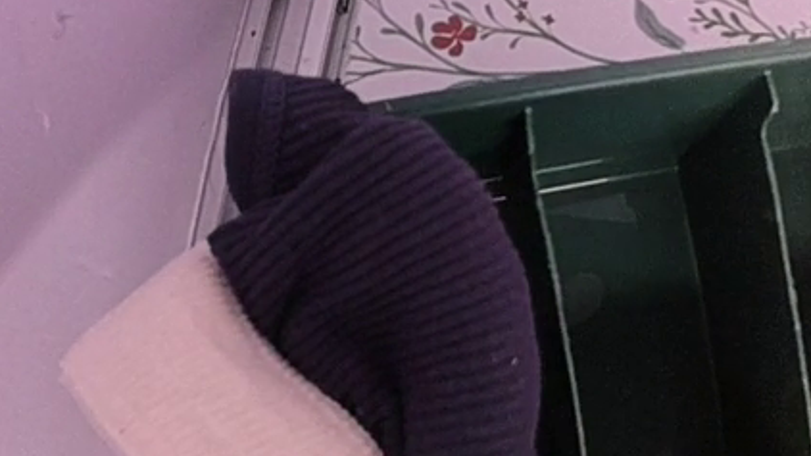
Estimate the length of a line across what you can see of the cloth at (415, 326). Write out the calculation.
Actual size ~ 3.3 cm
Edge pixels: (305, 374), (525, 279)
Apparent size = sqrt((525 - 305)**2 + (374 - 279)**2) = 240 px
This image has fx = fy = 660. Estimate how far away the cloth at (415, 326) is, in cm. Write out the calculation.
Distance from the camera = focal length * actual size / apparent size = 660 * 3.3 / 240 = 9.1 cm
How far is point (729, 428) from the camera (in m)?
0.180
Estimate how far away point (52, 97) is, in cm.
16.4
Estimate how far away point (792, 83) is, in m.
0.150
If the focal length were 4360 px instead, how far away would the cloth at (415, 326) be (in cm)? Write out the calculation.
Distance from the camera = focal length * actual size / apparent size = 4360 * 3.3 / 240 = 60.0 cm
